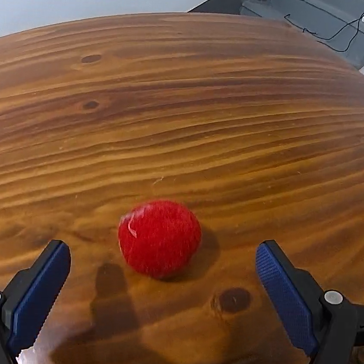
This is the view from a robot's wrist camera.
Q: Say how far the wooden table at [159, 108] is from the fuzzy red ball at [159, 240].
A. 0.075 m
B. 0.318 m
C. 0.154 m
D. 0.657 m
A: C. 0.154 m
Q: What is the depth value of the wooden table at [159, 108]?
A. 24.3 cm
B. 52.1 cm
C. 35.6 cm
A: A. 24.3 cm
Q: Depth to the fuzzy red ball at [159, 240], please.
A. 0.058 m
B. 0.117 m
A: B. 0.117 m
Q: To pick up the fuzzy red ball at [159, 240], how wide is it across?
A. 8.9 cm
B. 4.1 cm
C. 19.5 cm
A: B. 4.1 cm
